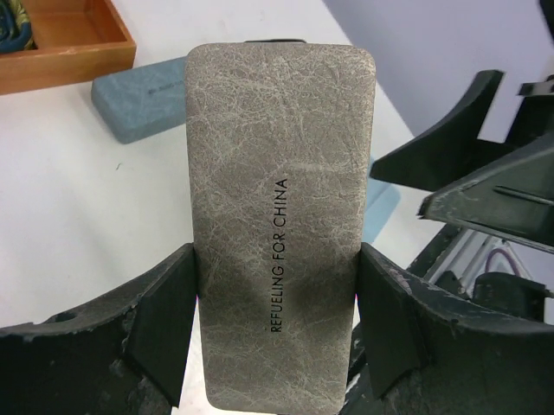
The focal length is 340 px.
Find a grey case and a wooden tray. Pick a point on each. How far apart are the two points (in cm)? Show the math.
Grey case: at (280, 112), depth ≈ 11.2 cm
Wooden tray: at (93, 30), depth ≈ 38.7 cm
Difference across the image ≈ 27.9 cm
Depth difference = 38.7 − 11.2 = 27.5 cm
Straight-line distance = √(difference across the image² + depth difference²) = √(27.9² + 27.5²) = 39.2 cm
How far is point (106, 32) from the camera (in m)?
0.377
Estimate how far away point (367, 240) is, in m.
0.491
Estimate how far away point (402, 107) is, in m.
0.699
